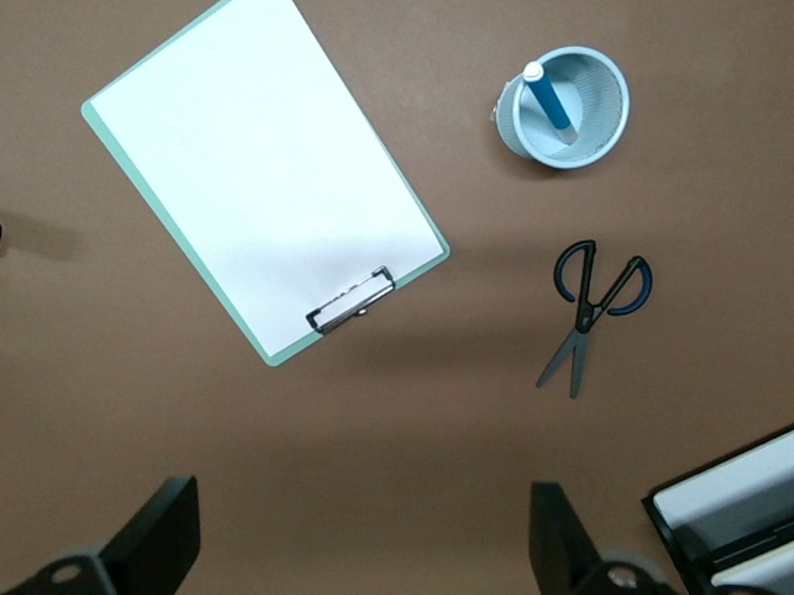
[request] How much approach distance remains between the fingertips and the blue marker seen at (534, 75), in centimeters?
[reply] Approximately 26.4 cm.
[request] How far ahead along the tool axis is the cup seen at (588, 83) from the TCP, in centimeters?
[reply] Approximately 33.6 cm.
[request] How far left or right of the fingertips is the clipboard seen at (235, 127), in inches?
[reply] Best guess: 5.7 in left.
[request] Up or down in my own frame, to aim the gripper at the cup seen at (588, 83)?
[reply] Move the gripper up.
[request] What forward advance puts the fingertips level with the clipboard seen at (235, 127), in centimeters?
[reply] 38.8 cm from the fingertips.
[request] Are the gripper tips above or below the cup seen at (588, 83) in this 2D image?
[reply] The gripper tips appear below the cup seen at (588, 83) in the 2D image.
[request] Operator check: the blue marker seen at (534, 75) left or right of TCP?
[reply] For the blue marker seen at (534, 75), it's right.
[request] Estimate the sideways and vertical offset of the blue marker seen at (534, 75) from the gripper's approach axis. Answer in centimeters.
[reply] It's 10.6 cm right and 18.5 cm up.
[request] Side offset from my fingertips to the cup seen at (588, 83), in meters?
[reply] Around 0.169 m right.
